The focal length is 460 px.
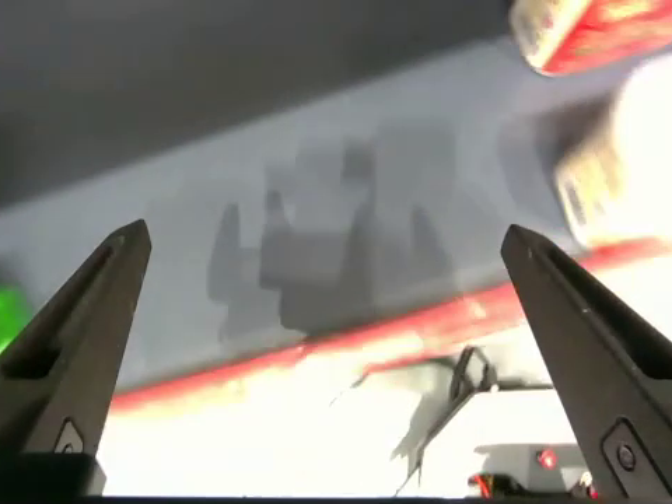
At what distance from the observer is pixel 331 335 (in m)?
0.255

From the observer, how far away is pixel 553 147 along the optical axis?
0.272 m

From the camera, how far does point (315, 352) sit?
254 mm

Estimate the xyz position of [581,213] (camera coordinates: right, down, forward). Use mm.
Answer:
(122, -19, 241)

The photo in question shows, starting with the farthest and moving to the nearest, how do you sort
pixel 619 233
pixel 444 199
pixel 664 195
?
pixel 444 199 > pixel 619 233 > pixel 664 195

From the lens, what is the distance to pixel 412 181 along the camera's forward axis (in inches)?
10.75

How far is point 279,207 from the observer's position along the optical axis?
0.274 m

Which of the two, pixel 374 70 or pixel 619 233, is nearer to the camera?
pixel 619 233

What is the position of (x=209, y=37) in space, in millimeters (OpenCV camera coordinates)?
(-84, -143, 303)

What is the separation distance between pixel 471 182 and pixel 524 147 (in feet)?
0.120

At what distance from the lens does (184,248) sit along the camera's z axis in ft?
0.892

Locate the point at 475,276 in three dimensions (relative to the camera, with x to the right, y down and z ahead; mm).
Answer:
(75, 14, 258)

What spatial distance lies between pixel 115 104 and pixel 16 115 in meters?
0.074

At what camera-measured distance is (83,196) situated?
0.934 ft

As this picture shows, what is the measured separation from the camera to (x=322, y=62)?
0.294 meters

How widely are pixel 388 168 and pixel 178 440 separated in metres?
0.203

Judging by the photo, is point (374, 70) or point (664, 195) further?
point (374, 70)

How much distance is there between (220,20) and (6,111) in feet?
0.532

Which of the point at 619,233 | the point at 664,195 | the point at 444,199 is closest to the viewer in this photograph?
the point at 664,195

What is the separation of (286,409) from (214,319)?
0.067 metres

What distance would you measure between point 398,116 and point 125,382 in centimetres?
22.4

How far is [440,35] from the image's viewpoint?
292mm

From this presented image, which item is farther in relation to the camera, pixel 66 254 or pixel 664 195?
pixel 66 254
